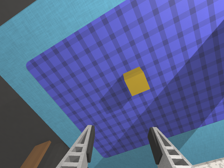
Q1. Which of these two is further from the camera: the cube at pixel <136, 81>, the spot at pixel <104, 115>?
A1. The spot at pixel <104, 115>.

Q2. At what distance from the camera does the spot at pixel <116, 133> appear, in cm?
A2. 28.1 cm.

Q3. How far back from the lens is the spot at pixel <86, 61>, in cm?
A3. 20.8 cm.

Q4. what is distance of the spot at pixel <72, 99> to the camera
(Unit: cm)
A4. 24.2 cm.

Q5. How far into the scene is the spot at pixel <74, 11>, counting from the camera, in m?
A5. 0.176 m.

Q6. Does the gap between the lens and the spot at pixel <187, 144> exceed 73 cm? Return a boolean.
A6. False

